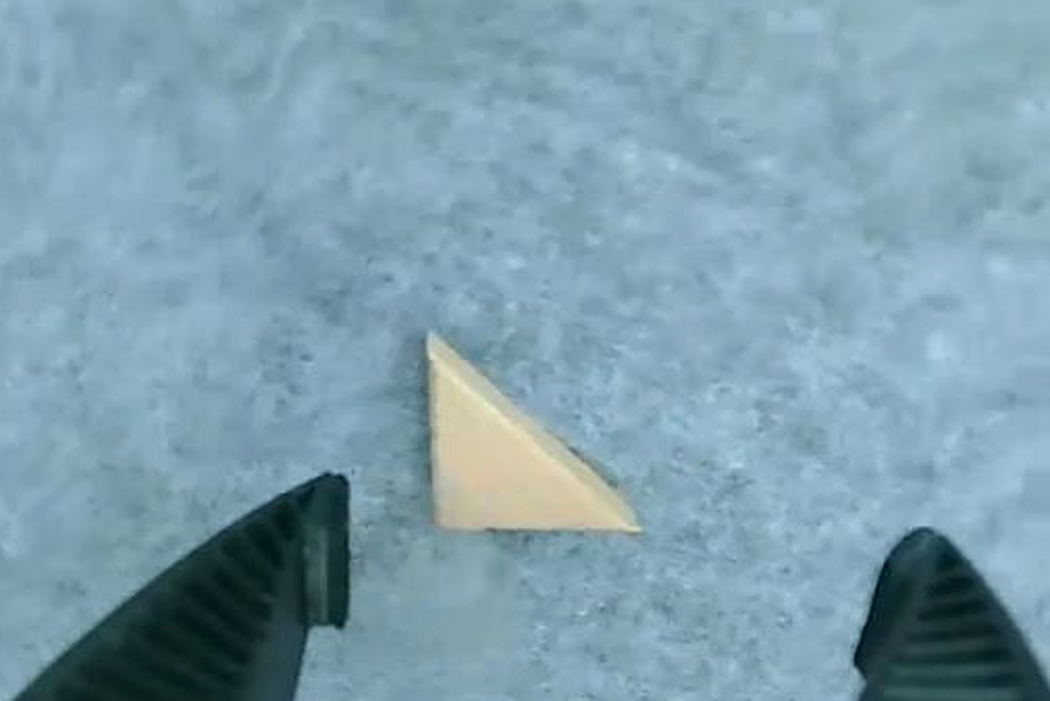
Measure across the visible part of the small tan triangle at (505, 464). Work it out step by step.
Actual size ≈ 2.5 cm
Endpoints: (451, 529), (539, 426)
Apparent size = sqrt((539 - 451)^2 + (529 - 426)^2) = 135 px
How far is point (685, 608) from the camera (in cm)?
17.7
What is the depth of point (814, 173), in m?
0.140
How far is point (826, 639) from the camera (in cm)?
17.7
